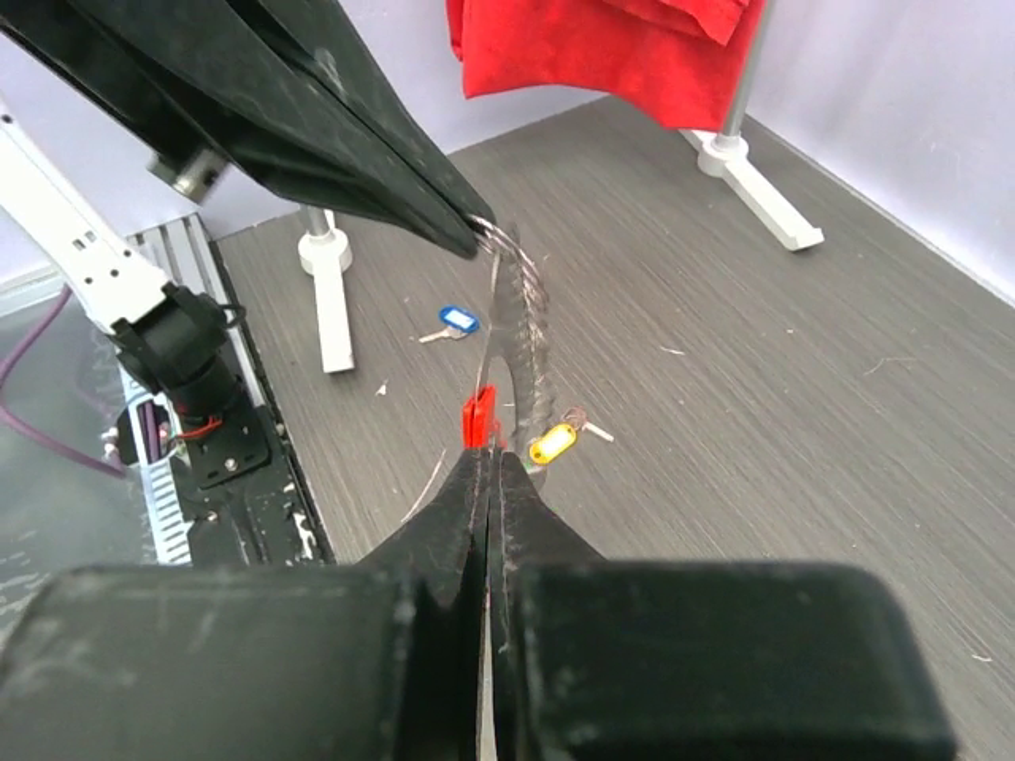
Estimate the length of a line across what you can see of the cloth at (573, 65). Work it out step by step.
Actual size ≈ 27.7 cm
Edges: (463, 65), (743, 65)
Size in pixels = 743 − 463 = 280 px
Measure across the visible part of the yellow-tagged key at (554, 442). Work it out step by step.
Actual size ≈ 4.8 cm
Edges: (533, 459), (573, 427)
Size in pixels = √((573 − 533)² + (459 − 427)²) = 51 px
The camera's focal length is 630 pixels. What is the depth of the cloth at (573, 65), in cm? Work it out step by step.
Distance from the camera = focal length × actual size ÷ size in pixels = 630 × 27.7 ÷ 280 = 62.3 cm
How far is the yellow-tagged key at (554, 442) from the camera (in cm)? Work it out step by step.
Distance from the camera = focal length × actual size ÷ size in pixels = 630 × 4.8 ÷ 51 = 59.3 cm
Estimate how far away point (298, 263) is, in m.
0.736
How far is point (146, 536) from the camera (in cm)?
54.6
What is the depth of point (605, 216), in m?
0.747
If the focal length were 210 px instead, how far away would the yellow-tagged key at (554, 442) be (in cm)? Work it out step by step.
Distance from the camera = focal length × actual size ÷ size in pixels = 210 × 4.8 ÷ 51 = 19.8 cm
